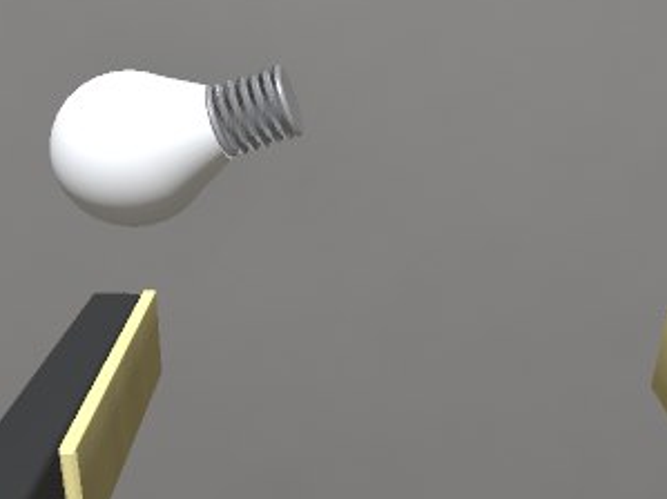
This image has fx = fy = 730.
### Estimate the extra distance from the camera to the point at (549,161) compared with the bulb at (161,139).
1.2 inches

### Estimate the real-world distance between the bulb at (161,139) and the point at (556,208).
4.0 inches

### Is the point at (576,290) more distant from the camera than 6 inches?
yes

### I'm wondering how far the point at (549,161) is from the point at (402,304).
2.1 inches

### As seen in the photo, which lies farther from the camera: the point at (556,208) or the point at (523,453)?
the point at (523,453)

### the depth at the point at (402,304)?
7.9 inches

